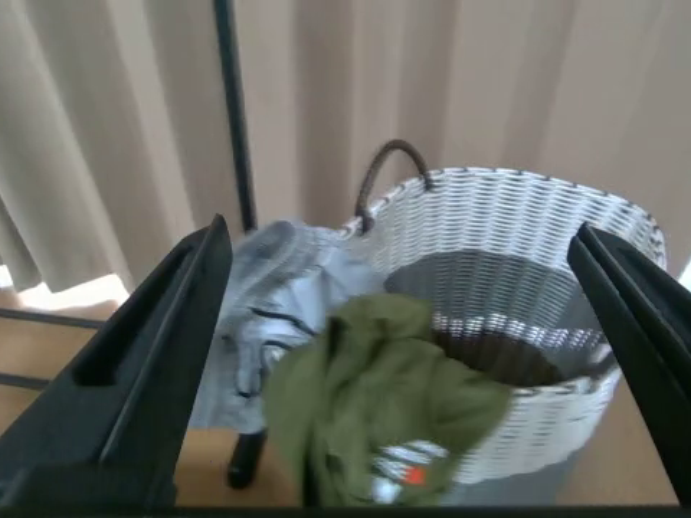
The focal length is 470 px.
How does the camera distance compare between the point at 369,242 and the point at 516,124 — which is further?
the point at 516,124

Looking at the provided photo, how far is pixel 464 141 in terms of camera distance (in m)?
0.80

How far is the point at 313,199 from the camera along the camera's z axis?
2.869 feet

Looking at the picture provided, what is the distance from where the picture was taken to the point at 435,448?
0.35m

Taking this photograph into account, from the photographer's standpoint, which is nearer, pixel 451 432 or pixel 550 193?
pixel 451 432

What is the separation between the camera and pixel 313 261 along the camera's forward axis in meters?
0.44

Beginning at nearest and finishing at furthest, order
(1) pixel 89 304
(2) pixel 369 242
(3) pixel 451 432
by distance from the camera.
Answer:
(3) pixel 451 432, (2) pixel 369 242, (1) pixel 89 304

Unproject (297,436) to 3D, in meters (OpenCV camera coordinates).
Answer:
(-0.039, 0.144, 0.380)

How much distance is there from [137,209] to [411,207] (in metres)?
0.54

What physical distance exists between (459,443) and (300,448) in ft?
0.42

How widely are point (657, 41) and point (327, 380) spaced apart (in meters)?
0.73

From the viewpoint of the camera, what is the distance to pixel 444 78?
0.73m

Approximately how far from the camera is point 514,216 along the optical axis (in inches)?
27.94

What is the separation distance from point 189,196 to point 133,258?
0.572 ft

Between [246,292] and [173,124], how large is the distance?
1.744 ft

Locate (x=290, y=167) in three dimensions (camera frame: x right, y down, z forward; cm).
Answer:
(-9.7, -16.2, 83.7)

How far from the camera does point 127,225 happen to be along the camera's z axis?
2.937 feet

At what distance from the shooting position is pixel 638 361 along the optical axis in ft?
0.47

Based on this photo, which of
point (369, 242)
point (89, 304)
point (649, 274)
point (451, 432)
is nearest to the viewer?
point (649, 274)

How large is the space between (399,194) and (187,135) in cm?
43.1

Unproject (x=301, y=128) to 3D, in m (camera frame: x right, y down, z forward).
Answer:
(-0.072, -0.217, 0.787)

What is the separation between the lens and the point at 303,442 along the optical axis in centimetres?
37.9

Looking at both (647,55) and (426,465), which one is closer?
(426,465)
